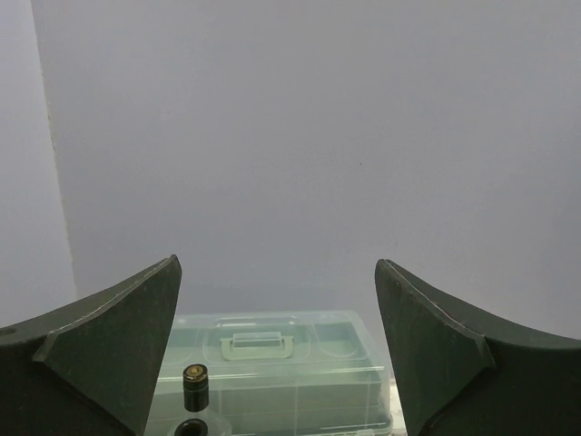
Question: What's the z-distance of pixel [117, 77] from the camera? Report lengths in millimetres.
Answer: 616 millimetres

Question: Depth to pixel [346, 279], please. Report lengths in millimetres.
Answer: 756 millimetres

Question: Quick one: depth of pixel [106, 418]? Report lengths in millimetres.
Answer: 89 millimetres

